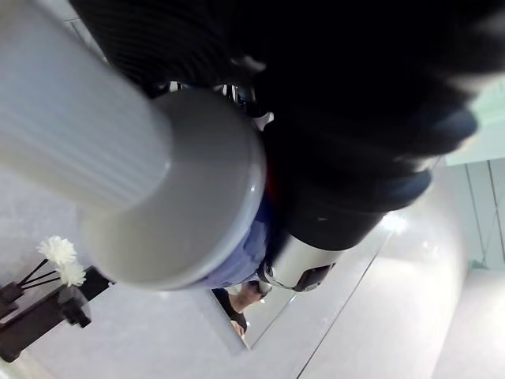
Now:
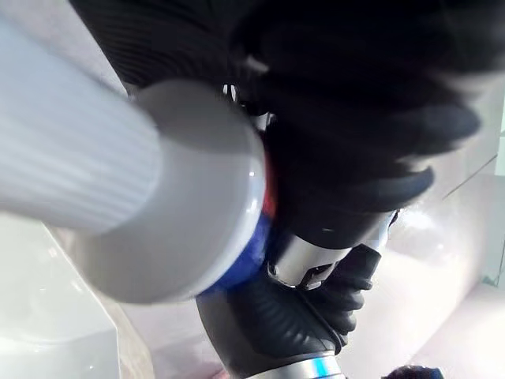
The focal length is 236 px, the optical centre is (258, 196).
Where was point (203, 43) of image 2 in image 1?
on the gripper
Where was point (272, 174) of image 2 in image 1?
on the gripper
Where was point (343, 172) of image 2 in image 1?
on the gripper
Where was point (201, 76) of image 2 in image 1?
on the gripper
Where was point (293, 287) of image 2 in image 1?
on the gripper
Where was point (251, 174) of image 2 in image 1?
moved
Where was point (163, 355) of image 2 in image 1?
out of view
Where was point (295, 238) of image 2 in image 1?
on the gripper
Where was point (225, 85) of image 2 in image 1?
on the gripper
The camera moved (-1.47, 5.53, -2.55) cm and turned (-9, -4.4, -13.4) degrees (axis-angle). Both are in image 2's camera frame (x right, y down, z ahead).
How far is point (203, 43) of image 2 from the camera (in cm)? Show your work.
Same point in image 1: it moves with the camera, so can't triangulate
Estimated depth ≈ 6.2 cm
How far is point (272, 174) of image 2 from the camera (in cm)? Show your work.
Same point in image 1: it moves with the camera, so can't triangulate
Estimated depth ≈ 7.6 cm
